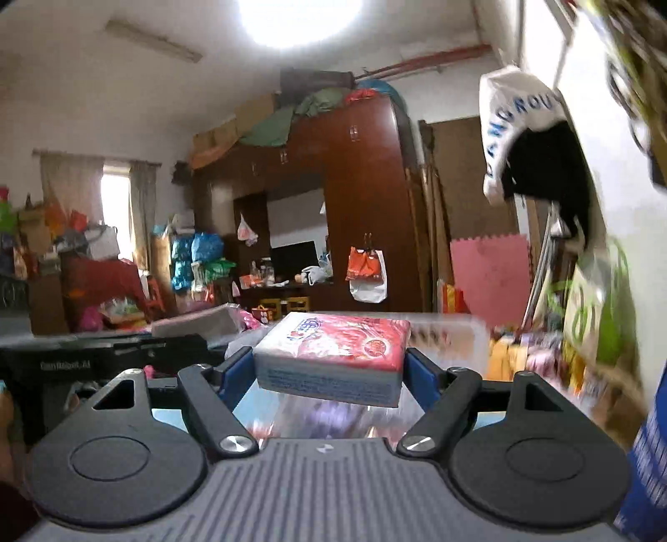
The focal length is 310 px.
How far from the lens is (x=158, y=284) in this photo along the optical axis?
3427mm

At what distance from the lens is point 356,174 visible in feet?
8.40

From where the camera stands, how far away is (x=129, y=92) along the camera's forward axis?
8.249 feet

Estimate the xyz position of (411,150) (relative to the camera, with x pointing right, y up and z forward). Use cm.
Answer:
(73.4, 118.0, 260.1)

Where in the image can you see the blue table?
[167, 415]

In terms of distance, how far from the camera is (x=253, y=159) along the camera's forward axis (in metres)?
3.10

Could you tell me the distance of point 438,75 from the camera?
2.54 m

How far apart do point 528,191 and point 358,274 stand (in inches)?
66.71

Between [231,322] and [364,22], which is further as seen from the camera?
[364,22]

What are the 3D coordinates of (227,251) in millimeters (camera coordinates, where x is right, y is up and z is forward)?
(-1182, 325, 3433)

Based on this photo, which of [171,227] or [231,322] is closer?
[231,322]

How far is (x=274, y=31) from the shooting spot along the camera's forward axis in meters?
2.21

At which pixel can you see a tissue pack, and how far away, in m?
(334,355), 0.121 m

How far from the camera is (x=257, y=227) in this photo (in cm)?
353.1

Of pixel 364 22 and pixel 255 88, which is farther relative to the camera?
pixel 255 88

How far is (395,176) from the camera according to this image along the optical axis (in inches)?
94.47

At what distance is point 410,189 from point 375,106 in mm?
812

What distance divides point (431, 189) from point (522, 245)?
3.174 ft

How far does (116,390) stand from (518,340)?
5.338 feet
